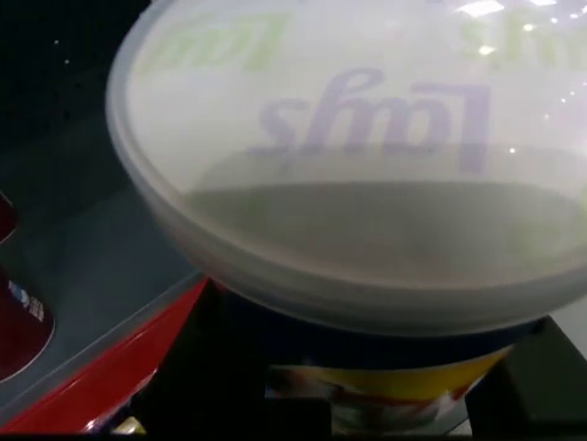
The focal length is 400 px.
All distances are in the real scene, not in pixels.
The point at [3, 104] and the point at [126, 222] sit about 20.5 cm from each other.
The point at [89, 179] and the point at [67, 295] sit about 14.1 cm from each other.
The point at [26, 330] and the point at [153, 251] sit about 9.9 cm from each other.
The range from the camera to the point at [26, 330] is 26.6 cm.
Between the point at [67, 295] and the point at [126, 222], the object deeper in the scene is the point at [126, 222].
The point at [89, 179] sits 41.1 cm from the camera.
